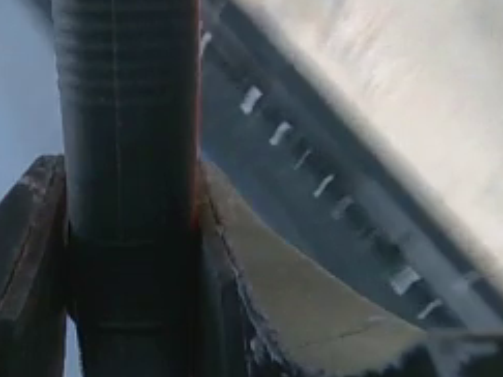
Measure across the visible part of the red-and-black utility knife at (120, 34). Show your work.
Actual span ≈ 1.9 cm
Edge pixels: (55, 39), (198, 29)
Span in the image = √((198 - 55)² + (39 - 29)²) = 143 px
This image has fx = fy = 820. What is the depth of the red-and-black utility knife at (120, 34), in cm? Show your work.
Distance from the camera = focal length · actual span / span in the image = 820 · 1.9 / 143 = 10.9 cm
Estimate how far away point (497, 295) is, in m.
0.338
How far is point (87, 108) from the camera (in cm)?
11.1
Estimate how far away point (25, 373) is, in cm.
7.8
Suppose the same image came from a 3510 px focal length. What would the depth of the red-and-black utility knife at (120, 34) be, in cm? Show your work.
Distance from the camera = focal length · actual span / span in the image = 3510 · 1.9 / 143 = 46.6 cm
